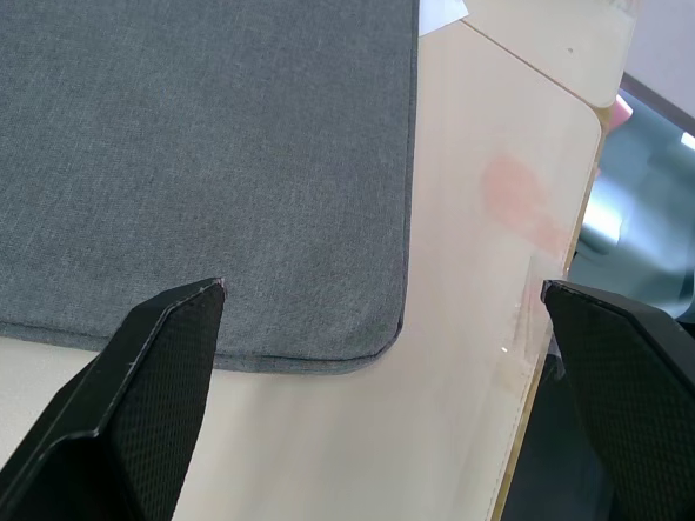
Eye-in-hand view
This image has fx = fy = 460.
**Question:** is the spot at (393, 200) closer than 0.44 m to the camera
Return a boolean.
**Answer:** True

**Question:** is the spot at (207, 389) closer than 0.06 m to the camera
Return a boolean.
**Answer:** False

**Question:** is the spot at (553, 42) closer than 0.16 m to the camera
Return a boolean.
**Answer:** False

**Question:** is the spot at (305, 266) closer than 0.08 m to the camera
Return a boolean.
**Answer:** False

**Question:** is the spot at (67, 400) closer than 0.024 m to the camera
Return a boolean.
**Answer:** False

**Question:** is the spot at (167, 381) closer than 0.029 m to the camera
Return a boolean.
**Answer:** False

